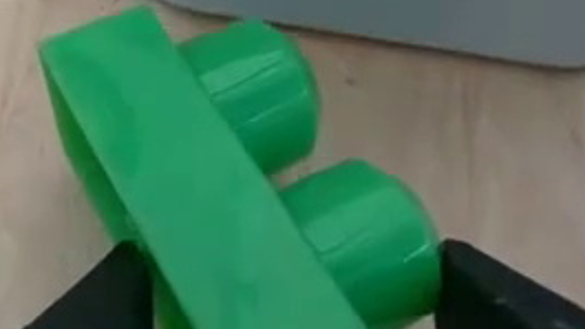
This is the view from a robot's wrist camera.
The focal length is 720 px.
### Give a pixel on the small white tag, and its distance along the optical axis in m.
Not in this picture.

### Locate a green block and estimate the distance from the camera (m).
<232, 250>, 0.084 m

